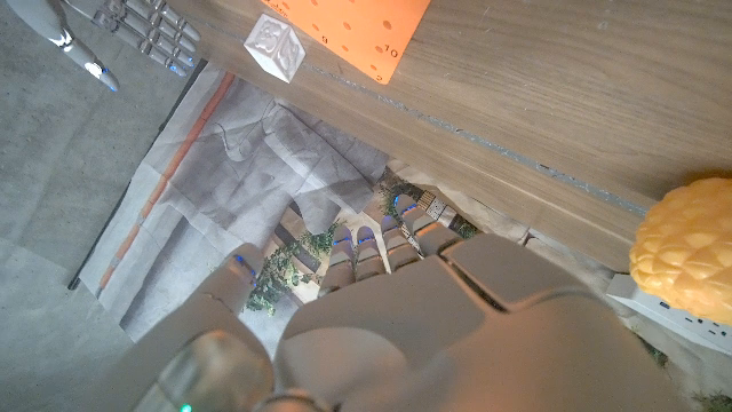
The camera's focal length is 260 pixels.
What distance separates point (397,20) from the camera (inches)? Close to 8.8in.
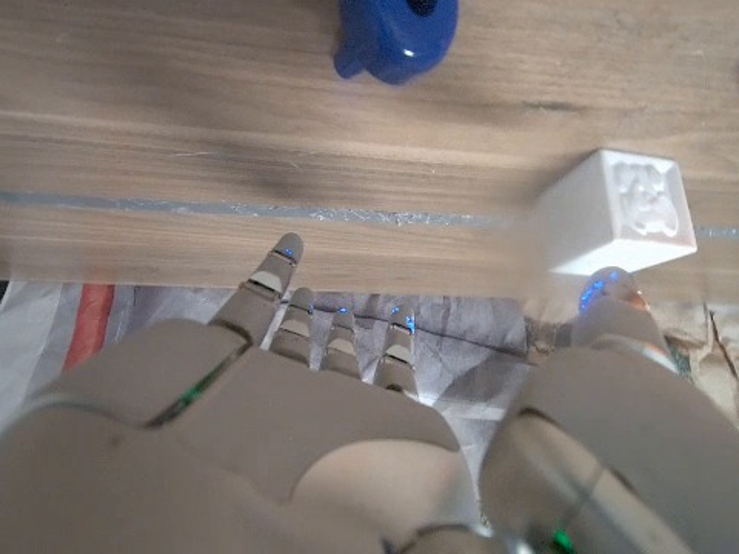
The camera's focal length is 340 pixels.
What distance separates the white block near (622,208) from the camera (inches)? Close to 7.1in.
